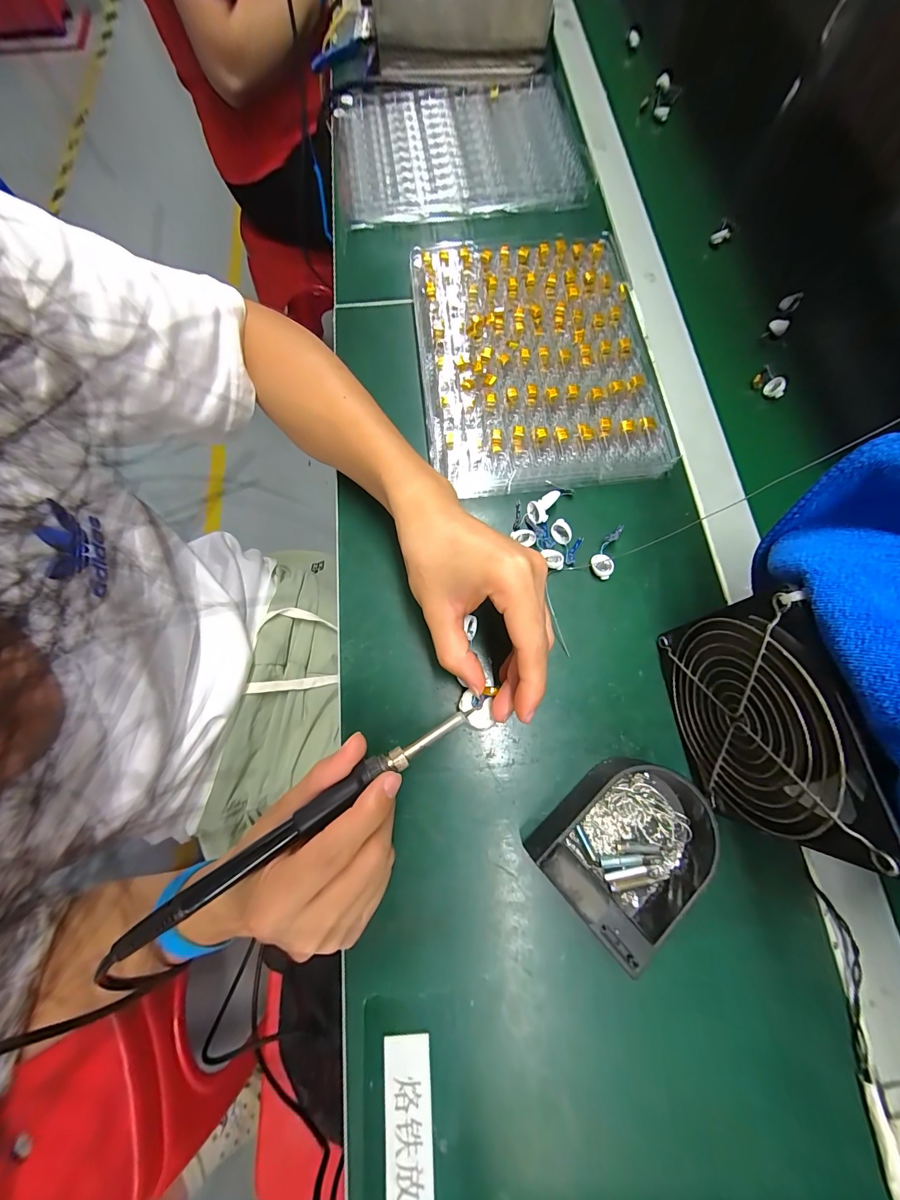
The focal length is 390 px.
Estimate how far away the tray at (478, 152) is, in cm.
43.0
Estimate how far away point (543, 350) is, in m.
0.329
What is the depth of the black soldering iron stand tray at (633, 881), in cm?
23.2
